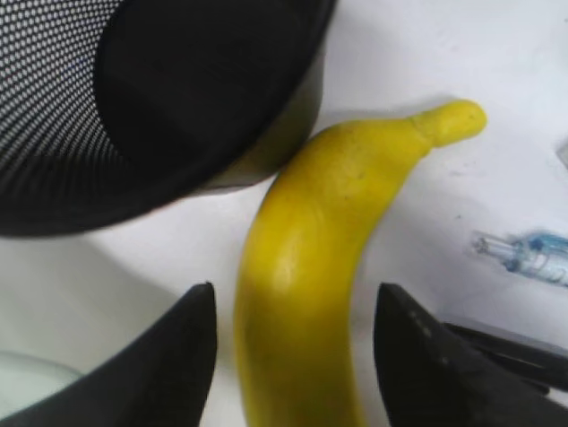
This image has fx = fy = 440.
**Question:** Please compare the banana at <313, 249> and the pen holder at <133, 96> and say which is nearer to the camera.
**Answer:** the banana

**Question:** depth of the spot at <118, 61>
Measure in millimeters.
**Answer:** 148 mm

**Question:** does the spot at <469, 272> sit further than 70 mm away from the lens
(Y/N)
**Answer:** Y

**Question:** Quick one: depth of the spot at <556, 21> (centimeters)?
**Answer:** 14.4 cm

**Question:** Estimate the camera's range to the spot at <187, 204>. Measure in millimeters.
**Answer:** 156 mm

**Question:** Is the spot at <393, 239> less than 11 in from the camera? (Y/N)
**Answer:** Y

